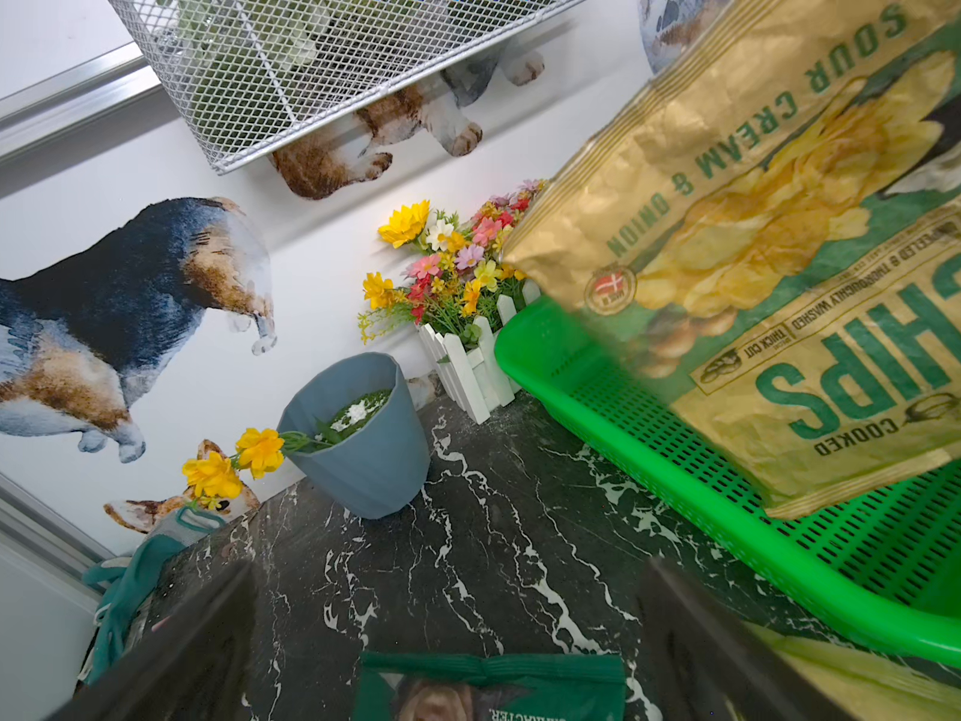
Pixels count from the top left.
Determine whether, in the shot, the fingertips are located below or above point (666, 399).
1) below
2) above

1

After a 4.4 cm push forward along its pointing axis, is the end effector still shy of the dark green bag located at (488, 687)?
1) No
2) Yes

2

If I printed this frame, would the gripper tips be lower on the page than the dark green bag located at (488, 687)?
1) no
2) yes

1

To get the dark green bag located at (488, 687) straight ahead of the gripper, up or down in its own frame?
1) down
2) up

1

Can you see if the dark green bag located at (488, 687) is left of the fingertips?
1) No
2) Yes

1

